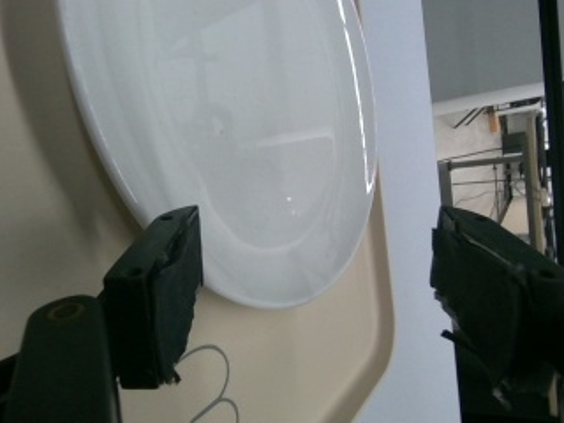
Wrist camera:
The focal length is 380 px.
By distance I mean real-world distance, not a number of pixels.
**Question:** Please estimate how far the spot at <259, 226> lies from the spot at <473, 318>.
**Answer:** 10.9 centimeters

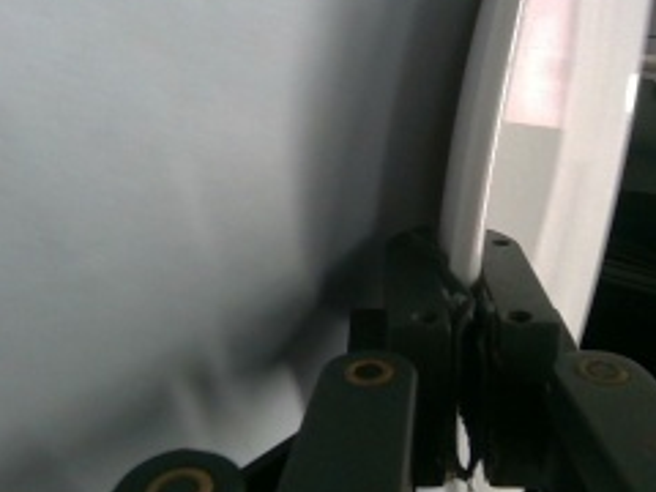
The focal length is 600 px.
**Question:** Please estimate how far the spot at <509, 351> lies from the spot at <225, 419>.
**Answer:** 3.8 centimeters

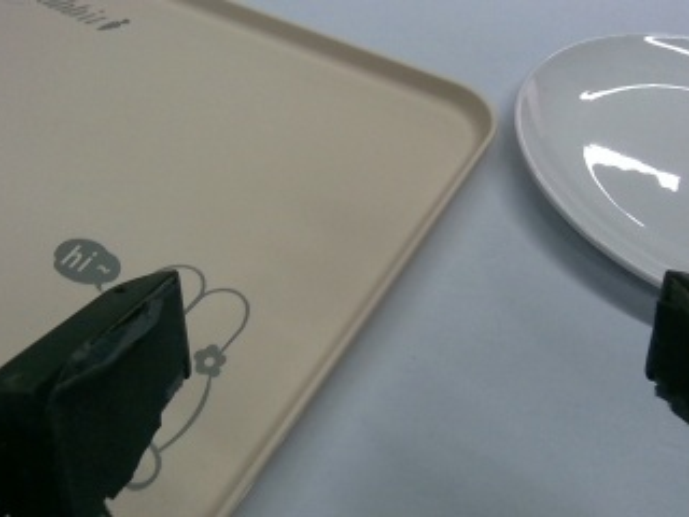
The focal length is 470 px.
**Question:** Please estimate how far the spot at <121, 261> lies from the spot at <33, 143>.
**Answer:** 9.8 centimeters

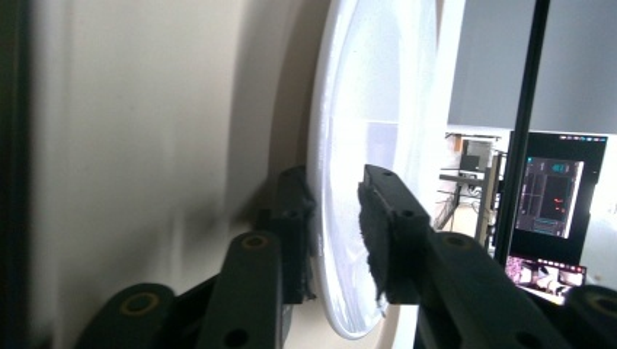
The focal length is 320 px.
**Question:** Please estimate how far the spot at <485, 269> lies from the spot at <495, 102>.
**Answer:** 119.7 centimeters

